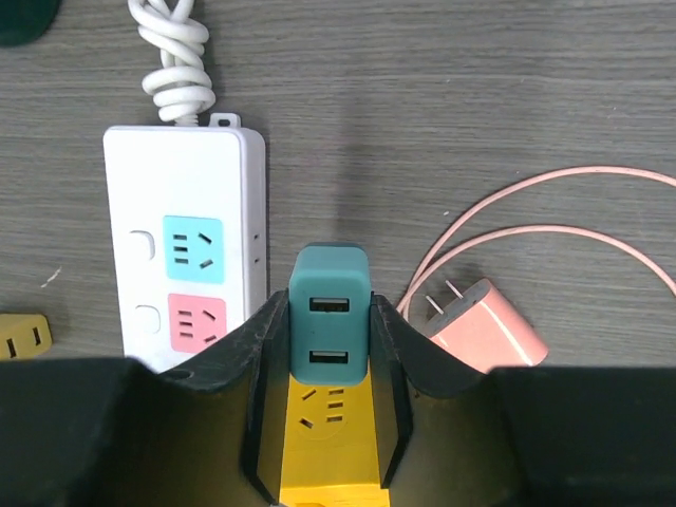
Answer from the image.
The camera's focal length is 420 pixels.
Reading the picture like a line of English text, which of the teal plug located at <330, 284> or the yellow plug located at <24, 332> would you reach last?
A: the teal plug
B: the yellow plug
A
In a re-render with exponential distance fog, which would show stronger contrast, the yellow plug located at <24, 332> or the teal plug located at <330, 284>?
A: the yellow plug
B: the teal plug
B
